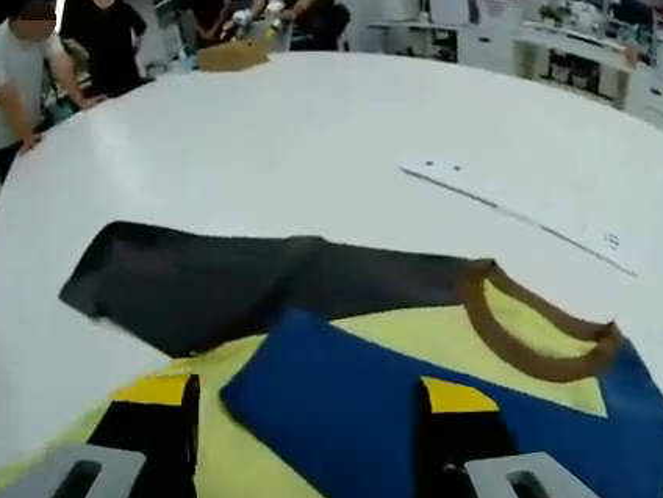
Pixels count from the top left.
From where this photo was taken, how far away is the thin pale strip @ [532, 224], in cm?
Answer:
28.2 cm
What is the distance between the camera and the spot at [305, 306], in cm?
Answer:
23.7 cm
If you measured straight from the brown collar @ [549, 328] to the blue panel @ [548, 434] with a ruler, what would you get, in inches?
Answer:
3.1 in
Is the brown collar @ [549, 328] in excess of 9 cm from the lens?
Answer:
yes
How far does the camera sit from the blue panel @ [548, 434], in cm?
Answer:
14.1 cm
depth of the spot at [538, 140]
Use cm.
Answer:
41.3 cm
